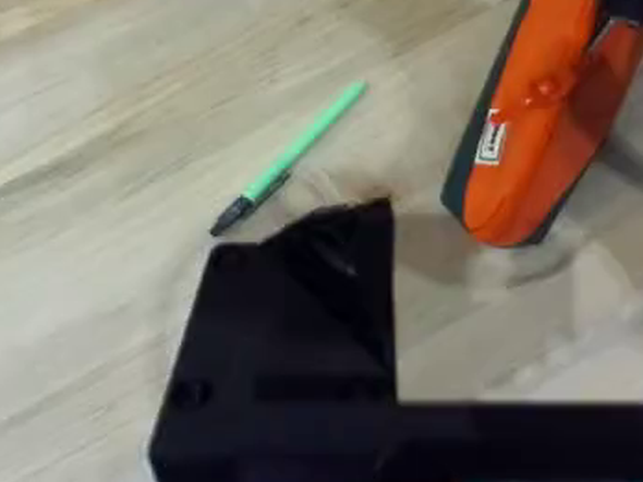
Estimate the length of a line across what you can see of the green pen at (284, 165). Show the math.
Real size ≈ 14.7 cm
Edges: (214, 235), (367, 85)
Apparent size = √((367 − 214)² + (235 − 85)²) = 214 px
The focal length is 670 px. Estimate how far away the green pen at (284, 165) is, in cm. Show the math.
Depth = focal length × real size ÷ apparent size = 670 × 14.7 ÷ 214 = 46.0 cm
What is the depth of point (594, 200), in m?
0.480
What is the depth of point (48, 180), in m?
0.450
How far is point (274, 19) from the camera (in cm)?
48.1
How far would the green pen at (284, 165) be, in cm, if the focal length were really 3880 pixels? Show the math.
Depth = focal length × real size ÷ apparent size = 3880 × 14.7 ÷ 214 = 266.5 cm
